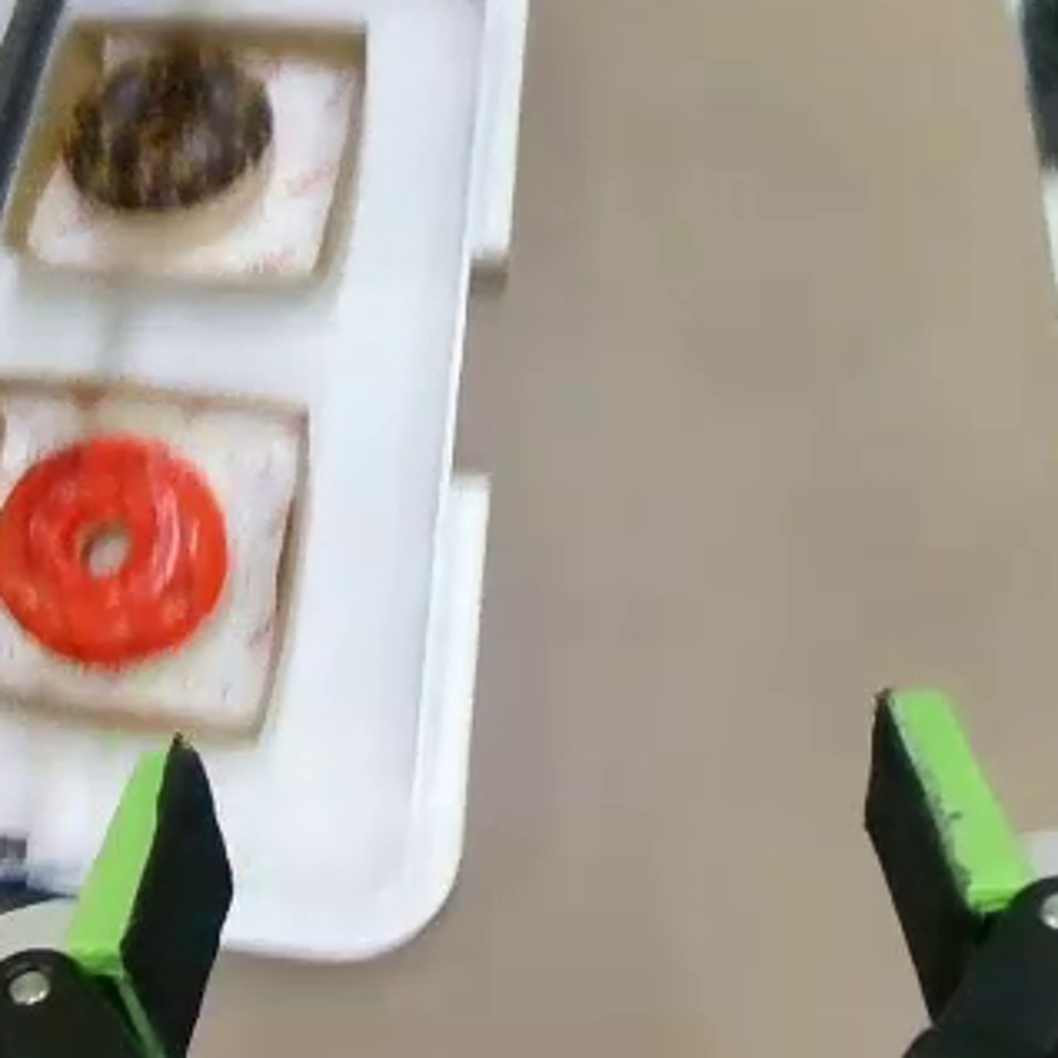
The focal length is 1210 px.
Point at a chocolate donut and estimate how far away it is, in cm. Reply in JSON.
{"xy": [177, 128], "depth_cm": 50.1}
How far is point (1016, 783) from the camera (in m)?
0.43
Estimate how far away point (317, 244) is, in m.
0.51
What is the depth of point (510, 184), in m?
0.49
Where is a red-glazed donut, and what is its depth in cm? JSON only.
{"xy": [124, 487], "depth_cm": 44.4}
